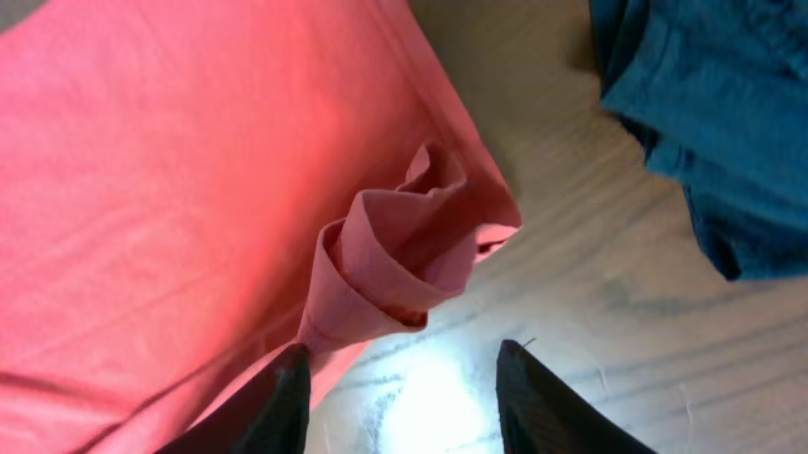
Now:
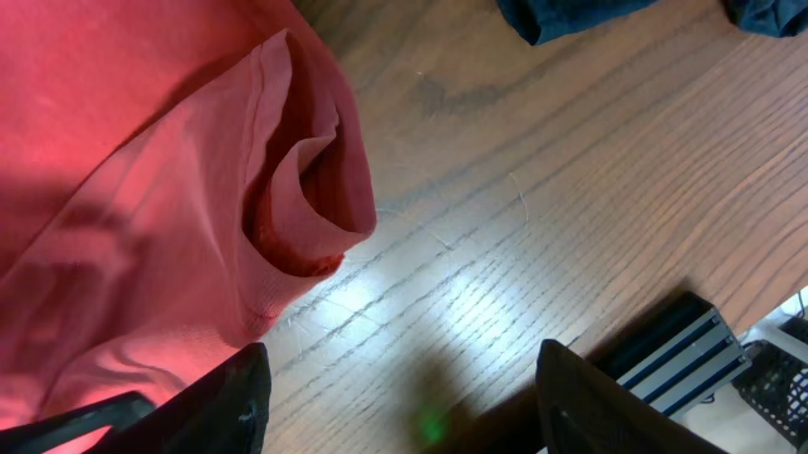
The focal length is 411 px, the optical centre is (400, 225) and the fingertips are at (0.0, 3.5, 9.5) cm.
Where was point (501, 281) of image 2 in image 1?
out of view
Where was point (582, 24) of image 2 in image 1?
[784, 273]
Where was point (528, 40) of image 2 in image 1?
[723, 274]
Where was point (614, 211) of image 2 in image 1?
out of view
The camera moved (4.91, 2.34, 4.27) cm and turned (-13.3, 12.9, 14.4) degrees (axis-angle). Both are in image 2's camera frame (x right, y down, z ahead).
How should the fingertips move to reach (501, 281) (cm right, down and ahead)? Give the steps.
Match in image 1: out of view, so can't triangulate
Estimated depth ≈ 23.6 cm
Right of the camera = (x - centre x) · depth / focal length = (501 - 400) · 23.6 / 411 = 5.8 cm
Down from the camera = (y - centre y) · depth / focal length = (281 - 225) · 23.6 / 411 = 3.2 cm
Offset = (right, down, depth) - fingertips = (5.8, 3.2, 23.6) - (0.0, 3.5, 9.5) = (5.8, -0.3, 14.1) cm
Between the fingers? no
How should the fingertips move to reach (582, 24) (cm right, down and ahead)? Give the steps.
Match in image 1: (784, 273)
Lens distortion: small
With the camera's turn undone = (784, 273) rotated by (13.3, -12.9, -14.4) degrees = (635, 104)
Shift in y = 104 - 24 = 80 px
Pixels from centre = 104 - 225 = -121 px
Depth = (focal length · move down - pixels from centre · move ahead) / shift = (411 · 2.34 - (-121) · 4.27) / 80 = (961.74 - (-516.67)) / 80 = 1478.41 / 80 = 18.5 cm
Right of the camera = (x - centre x) · depth / focal length = (582 - 400) · 18.5 / 411 = 8.2 cm
Down from the camera = (y - centre y) · depth / focal length = (24 - 225) · 18.5 / 411 = -9.0 cm
Offset = (right, down, depth) - fingertips = (8.2, -9.0, 18.5) - (0.0, 3.5, 9.5) = (8.2, -12.5, 9.0) cm
Between the fingers? no
